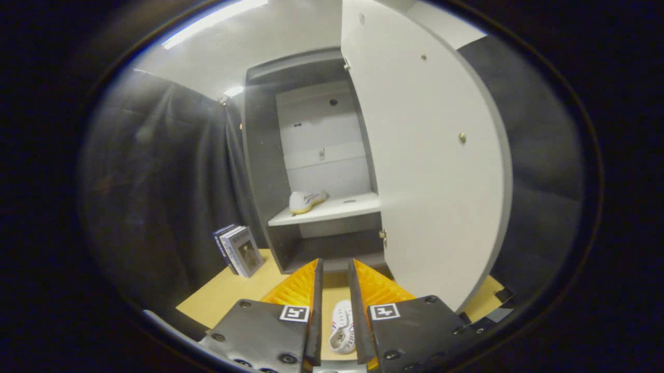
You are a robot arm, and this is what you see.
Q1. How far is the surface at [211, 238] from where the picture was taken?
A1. 29.6in

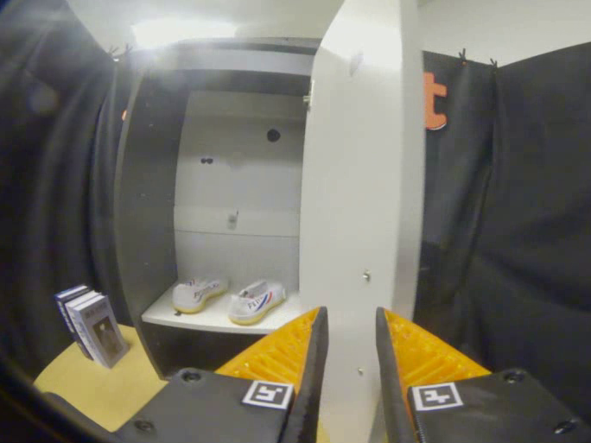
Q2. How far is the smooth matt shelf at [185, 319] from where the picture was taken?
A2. 20.5in

